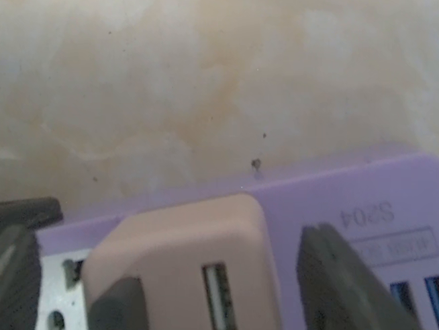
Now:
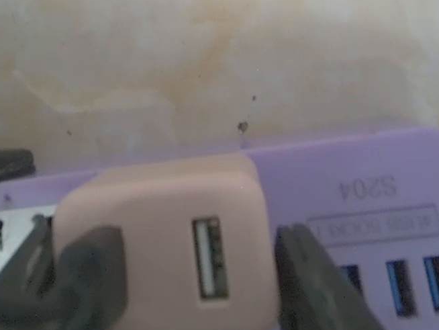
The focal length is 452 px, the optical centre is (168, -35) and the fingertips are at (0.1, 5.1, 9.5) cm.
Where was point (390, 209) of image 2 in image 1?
[389, 234]
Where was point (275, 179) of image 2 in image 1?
[280, 213]
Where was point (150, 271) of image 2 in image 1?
[173, 314]
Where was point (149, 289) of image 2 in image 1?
out of view
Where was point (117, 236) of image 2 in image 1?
[137, 285]
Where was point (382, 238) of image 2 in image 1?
[384, 262]
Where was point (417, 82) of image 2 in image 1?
[418, 110]
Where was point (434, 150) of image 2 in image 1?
[427, 175]
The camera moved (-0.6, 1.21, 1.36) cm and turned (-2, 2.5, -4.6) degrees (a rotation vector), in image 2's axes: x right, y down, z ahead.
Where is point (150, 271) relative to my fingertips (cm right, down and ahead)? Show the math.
In image 1: (173, 314)
Lens distortion: small, but non-square pixels can throw off triangulation
Depth by eye: about 8.1 cm
Right of the camera: about -0.3 cm
Down from the camera: about 5.1 cm
From the fingertips = (right, down, depth) - fingertips = (-0.3, 5.1, 8.1) - (0.1, 5.1, 9.5) = (-0.4, 0.0, -1.4) cm
If I closed now, would that point be between the fingertips? yes
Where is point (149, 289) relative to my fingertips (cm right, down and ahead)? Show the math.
In image 1: out of view, so can't triangulate
Depth by eye: about 8.0 cm
Right of the camera: about -0.3 cm
Down from the camera: about 5.4 cm
From the fingertips = (right, down, depth) - fingertips = (-0.3, 5.4, 8.0) - (0.1, 5.1, 9.5) = (-0.4, 0.3, -1.5) cm
If I closed now, would that point be between the fingertips? yes
